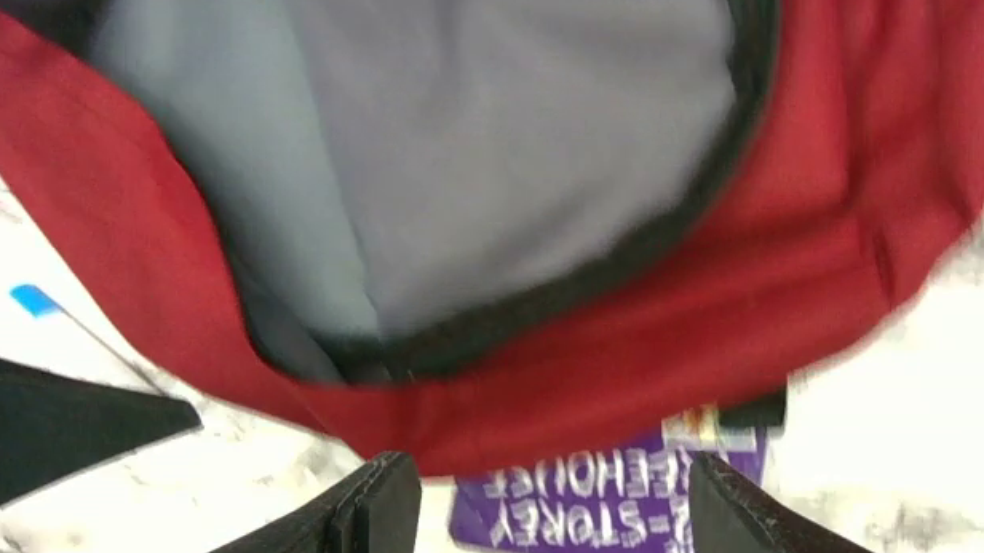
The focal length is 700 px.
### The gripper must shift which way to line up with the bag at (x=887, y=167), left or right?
Right.

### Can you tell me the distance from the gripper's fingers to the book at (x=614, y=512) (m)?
~0.159m.

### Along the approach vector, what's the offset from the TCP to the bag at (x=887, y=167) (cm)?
~12.2cm.

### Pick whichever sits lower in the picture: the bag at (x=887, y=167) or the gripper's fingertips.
The gripper's fingertips.

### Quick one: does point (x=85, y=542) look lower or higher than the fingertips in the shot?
Lower.

